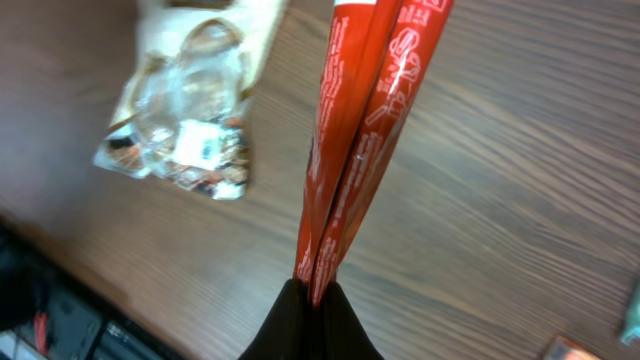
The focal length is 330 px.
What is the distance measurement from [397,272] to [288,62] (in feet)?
0.71

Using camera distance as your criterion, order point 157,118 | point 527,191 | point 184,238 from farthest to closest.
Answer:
point 184,238, point 157,118, point 527,191

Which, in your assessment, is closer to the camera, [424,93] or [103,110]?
[424,93]

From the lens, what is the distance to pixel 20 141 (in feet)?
1.27

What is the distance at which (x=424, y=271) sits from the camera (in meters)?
0.28

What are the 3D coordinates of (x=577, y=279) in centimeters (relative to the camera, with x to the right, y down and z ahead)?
(20.9, 8.1, 25.7)

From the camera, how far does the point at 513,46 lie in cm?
26.3

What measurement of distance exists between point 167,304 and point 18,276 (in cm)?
16.1

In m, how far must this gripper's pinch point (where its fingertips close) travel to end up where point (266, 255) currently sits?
0.23

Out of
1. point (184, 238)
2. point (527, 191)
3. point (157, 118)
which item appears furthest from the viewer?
point (184, 238)

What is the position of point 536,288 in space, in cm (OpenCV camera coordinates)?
(18.0, 9.0, 26.4)

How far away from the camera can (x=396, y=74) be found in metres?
0.07

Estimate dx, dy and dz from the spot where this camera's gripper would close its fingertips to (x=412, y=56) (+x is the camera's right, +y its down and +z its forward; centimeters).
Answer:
(2.1, -6.2, -2.4)

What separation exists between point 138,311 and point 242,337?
0.12 meters

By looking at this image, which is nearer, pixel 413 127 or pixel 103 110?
pixel 413 127

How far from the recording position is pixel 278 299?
80mm

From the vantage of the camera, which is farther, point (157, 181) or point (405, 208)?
point (157, 181)

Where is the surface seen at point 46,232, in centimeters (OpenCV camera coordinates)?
(-32.1, 6.4, 38.1)

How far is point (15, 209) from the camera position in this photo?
39.1cm

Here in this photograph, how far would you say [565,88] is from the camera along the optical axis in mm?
255

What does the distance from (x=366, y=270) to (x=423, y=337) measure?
76 millimetres

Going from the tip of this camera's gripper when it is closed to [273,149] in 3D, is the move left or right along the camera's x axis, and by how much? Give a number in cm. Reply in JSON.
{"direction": "left", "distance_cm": 4.2}

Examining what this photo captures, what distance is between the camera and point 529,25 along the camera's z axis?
10.23 inches

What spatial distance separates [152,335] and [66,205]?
180mm

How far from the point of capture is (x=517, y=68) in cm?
26.3

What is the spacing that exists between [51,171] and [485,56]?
47.3 cm

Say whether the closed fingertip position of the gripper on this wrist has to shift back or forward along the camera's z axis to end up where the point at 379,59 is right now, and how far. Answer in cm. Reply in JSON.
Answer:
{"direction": "back", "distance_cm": 2.2}
